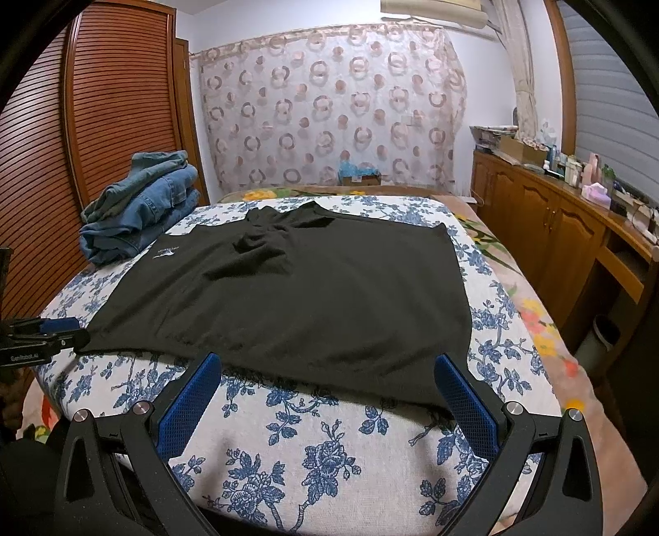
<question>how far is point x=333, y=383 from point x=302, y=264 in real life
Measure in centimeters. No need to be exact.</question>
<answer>13</answer>
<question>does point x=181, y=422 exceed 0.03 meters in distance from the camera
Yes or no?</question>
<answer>Yes</answer>
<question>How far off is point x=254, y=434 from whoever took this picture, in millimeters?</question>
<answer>122</answer>
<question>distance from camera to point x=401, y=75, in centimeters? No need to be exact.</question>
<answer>143</answer>
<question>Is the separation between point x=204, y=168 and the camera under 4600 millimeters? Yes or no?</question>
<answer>Yes</answer>
